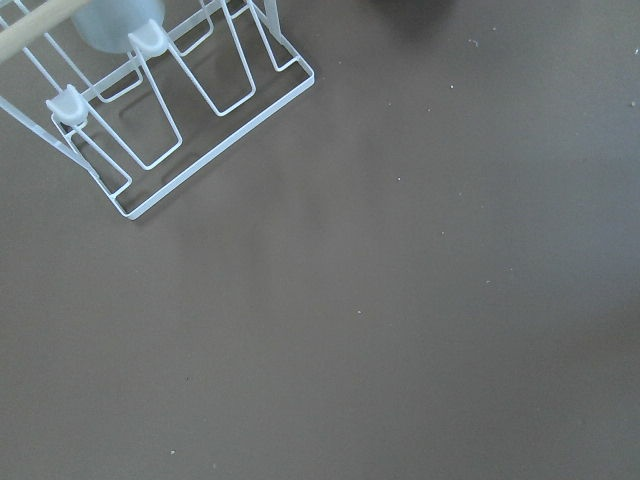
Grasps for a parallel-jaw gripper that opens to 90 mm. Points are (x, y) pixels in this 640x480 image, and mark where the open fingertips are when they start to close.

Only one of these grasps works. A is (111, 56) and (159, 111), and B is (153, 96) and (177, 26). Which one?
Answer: B

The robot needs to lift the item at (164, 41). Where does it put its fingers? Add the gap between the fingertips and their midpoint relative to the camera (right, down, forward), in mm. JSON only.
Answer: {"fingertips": [[129, 60], [189, 66]], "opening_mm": 43, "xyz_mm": [-115, -128, 331]}

